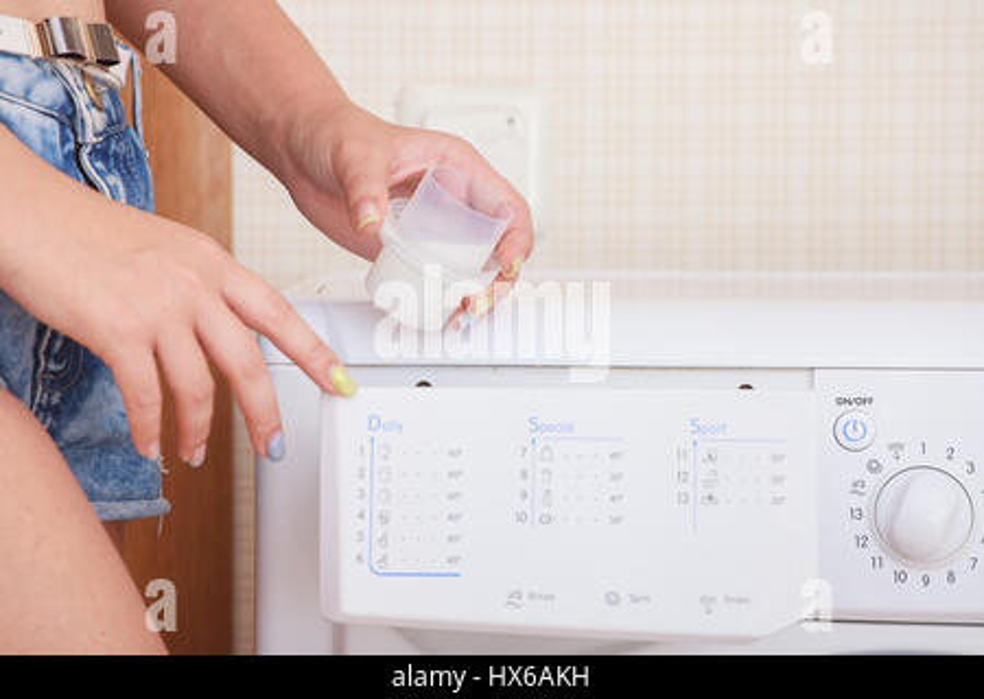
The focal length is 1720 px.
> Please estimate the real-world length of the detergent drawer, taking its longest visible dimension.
Tip to tip, the detergent drawer measures about 0.187 m.
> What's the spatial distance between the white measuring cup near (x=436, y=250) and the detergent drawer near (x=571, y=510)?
The vector from the white measuring cup near (x=436, y=250) to the detergent drawer near (x=571, y=510) has a length of 0.114 m.
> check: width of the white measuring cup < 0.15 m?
yes
